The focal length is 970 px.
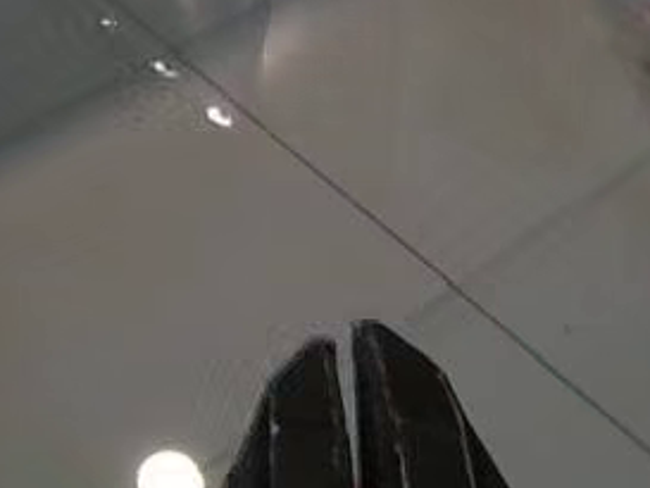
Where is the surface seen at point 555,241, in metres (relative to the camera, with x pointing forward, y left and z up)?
(1.115, -0.259, 0.002)

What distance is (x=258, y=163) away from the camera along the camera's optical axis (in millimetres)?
1194

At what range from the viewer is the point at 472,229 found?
1125mm

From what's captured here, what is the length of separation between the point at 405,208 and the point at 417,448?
1.068 metres

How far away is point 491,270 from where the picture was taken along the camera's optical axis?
3.561 feet

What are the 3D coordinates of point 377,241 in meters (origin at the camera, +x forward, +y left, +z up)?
(1.112, -0.058, 0.002)

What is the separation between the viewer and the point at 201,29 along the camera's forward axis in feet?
4.491

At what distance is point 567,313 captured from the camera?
1049 mm

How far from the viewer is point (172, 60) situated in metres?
1.324

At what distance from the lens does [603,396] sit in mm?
987

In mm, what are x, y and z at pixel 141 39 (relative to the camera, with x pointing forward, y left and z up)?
(1356, 257, 287)

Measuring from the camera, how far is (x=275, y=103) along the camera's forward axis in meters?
1.265

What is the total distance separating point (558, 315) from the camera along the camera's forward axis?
104.7 centimetres
